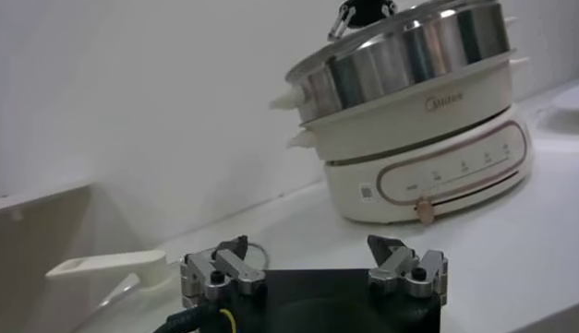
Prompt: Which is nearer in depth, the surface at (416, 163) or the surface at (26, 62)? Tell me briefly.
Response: the surface at (416, 163)

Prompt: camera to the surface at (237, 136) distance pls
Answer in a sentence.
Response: The camera is 0.751 m from the surface at (237, 136).

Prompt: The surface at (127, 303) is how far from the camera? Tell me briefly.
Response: Approximately 0.456 m.

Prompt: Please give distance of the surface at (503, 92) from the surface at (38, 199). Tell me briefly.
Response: Straight line: 0.814 m.

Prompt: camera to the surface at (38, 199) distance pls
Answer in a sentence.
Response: It's about 0.615 m away.

